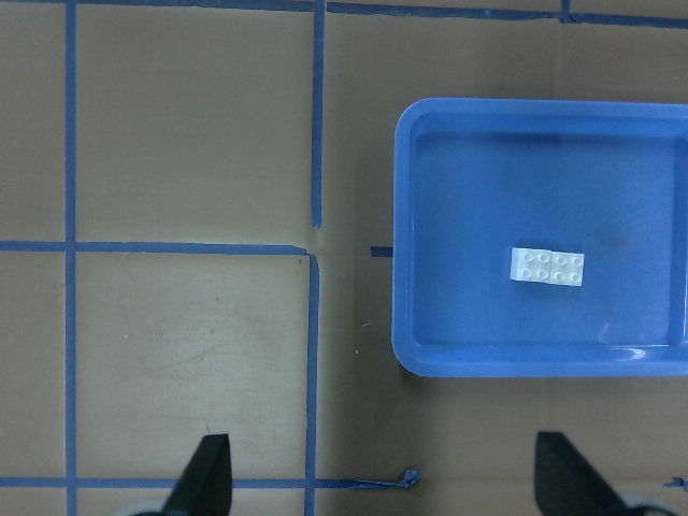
1. Kindly provide the distance between the tray near (409,215) and the surface at (398,447).
0.240 metres
2. What distance is the tray near (409,215) from the camera at?
0.466 metres
3. Give me the direct distance from the surface at (574,442) to the surface at (461,275).
0.211 metres
4. What is the distance between the camera and the surface at (601,102)?
0.471 metres
5. is the surface at (564,490) behind the surface at (398,447) depth-wise
Answer yes or no.
no
